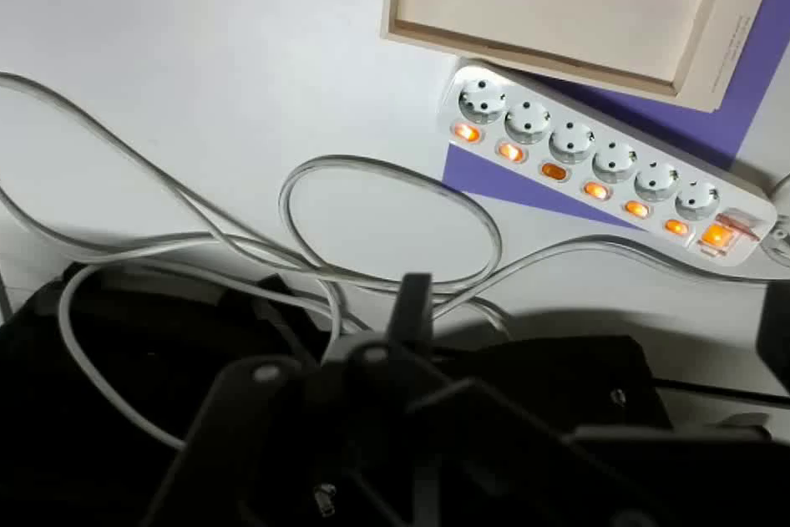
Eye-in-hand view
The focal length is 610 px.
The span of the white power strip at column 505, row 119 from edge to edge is 7.8 cm.
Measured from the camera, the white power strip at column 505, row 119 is 51.6 cm away.
